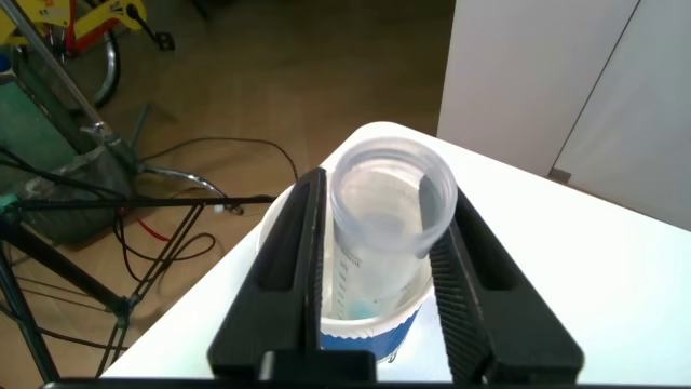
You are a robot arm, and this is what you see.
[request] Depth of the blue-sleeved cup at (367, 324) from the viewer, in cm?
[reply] 12.9 cm
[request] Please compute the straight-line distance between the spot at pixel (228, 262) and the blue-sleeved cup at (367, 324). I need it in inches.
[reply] 5.9 in
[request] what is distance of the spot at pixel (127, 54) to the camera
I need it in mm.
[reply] 2260 mm
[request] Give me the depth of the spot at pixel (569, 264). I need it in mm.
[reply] 223 mm
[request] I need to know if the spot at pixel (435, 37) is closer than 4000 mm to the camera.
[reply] Yes
